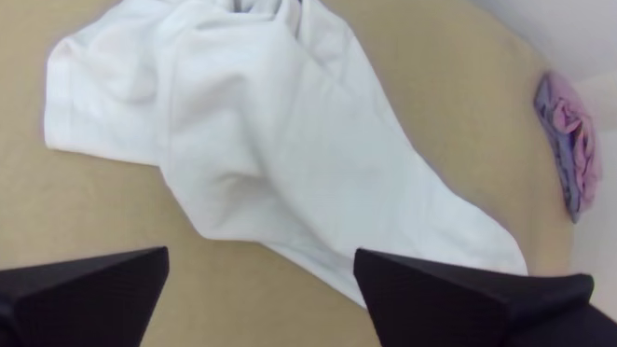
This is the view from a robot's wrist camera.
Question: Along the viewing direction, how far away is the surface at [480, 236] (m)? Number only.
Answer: 0.336

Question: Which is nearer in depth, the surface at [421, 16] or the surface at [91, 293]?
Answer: surface at [91, 293]

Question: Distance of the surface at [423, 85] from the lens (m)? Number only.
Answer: 0.368

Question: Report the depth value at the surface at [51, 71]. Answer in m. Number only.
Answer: 0.205

